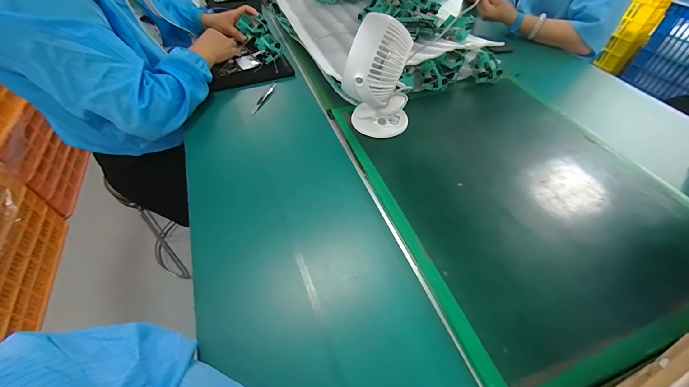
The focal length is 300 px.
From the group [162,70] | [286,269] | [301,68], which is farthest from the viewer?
[301,68]

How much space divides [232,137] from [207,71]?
187 mm

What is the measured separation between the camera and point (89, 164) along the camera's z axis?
1322mm

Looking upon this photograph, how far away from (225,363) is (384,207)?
30.8 centimetres

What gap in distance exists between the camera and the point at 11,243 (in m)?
0.977

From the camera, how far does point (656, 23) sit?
1014 mm

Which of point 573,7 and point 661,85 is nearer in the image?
point 573,7

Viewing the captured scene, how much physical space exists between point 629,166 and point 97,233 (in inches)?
64.98

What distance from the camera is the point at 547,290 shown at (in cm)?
39.7

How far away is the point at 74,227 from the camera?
4.095ft

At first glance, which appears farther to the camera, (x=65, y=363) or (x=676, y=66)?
(x=676, y=66)

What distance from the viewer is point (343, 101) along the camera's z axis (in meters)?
0.655

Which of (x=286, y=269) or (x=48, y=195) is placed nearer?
(x=286, y=269)

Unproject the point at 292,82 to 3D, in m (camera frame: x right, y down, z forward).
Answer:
(-0.128, -0.273, 0.732)

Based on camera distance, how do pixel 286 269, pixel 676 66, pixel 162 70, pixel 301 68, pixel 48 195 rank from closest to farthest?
1. pixel 286 269
2. pixel 162 70
3. pixel 301 68
4. pixel 676 66
5. pixel 48 195

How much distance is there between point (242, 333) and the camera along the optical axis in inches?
15.13

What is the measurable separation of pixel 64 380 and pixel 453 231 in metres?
0.451

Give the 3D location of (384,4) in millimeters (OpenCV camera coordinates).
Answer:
(98, -465, 733)

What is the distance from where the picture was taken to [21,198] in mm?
1031

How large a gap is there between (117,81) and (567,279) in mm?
769

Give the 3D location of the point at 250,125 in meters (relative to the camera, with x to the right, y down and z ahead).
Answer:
(-0.195, -0.142, 0.619)

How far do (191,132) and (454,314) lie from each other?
586 millimetres

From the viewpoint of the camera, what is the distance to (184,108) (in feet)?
1.973
